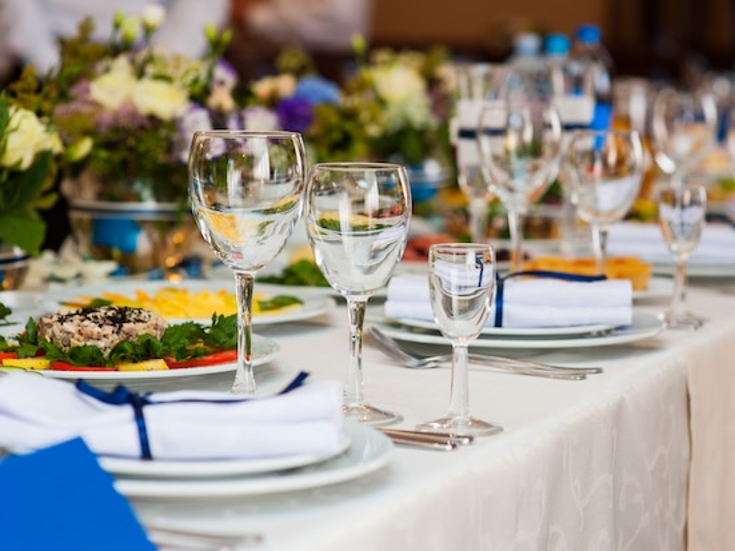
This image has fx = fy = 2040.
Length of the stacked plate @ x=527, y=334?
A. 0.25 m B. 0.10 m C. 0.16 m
A
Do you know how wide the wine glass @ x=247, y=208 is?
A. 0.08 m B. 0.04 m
A
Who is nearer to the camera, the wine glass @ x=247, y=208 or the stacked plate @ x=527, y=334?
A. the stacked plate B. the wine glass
B
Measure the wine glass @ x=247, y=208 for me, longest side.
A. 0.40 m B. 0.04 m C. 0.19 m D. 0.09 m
C
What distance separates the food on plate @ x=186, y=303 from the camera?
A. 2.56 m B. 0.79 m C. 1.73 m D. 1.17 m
C
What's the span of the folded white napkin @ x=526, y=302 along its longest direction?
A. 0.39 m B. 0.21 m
B
